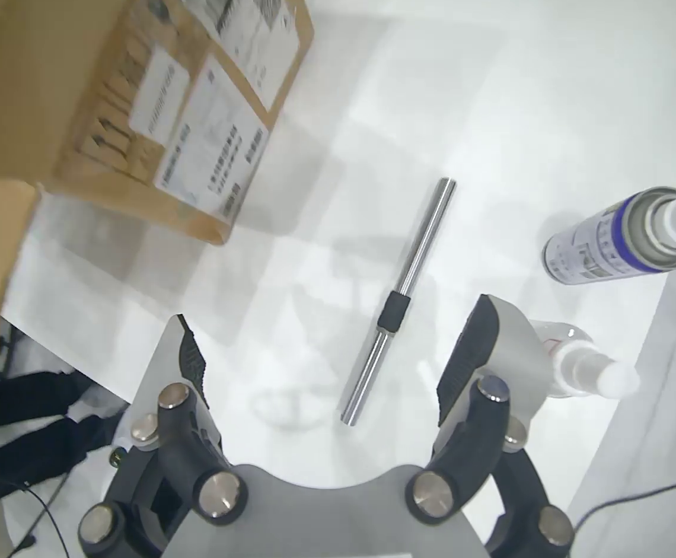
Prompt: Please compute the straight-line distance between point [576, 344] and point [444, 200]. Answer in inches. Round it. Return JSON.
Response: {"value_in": 6}

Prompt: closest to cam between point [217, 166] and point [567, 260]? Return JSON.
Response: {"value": "point [567, 260]"}

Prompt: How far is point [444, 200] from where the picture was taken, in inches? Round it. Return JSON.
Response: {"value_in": 10}

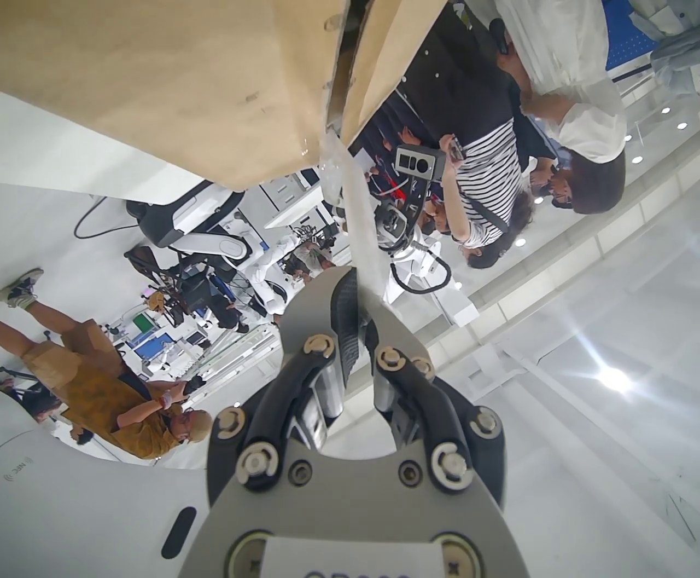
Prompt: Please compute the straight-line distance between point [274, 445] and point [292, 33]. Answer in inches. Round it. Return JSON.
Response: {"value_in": 6}

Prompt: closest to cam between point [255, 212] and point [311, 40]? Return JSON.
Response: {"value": "point [311, 40]"}

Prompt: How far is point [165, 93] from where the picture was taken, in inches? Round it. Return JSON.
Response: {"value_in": 4}

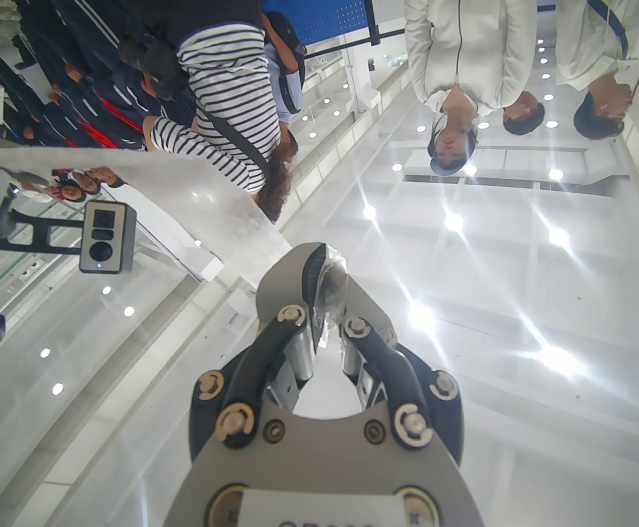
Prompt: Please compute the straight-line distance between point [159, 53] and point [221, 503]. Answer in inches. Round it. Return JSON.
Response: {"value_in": 34}

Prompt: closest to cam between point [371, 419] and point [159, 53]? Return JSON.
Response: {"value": "point [371, 419]"}

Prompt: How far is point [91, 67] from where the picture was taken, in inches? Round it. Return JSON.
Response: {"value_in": 41}

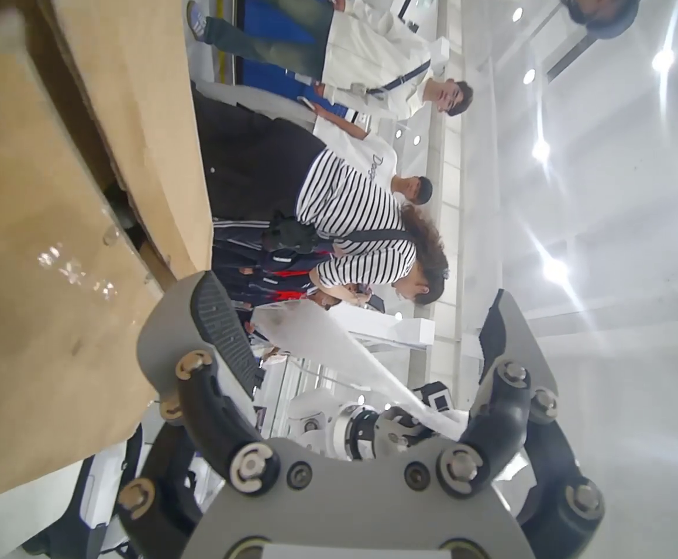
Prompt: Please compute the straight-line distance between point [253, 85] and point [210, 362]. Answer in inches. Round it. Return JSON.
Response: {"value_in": 114}

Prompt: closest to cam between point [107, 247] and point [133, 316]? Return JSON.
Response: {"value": "point [107, 247]"}

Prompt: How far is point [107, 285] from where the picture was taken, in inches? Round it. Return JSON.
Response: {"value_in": 5}

